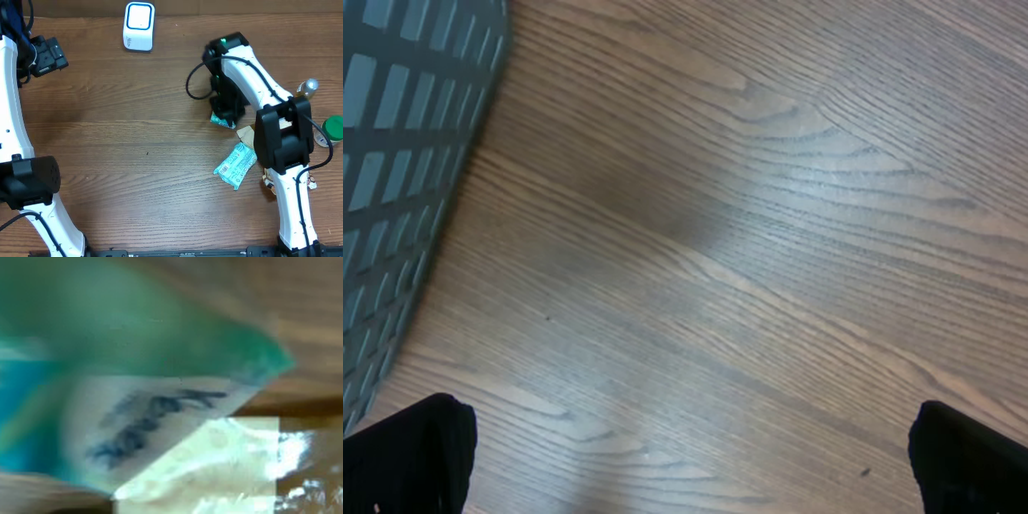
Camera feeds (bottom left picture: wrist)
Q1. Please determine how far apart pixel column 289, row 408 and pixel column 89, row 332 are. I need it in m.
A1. 0.067m.

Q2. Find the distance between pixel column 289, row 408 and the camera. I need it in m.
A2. 0.138m.

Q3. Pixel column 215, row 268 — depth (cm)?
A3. 9.5cm.

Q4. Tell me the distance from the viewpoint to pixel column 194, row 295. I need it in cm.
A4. 9.6cm.

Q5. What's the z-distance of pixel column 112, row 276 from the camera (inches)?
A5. 3.4in.

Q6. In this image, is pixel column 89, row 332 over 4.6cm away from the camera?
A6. Yes.

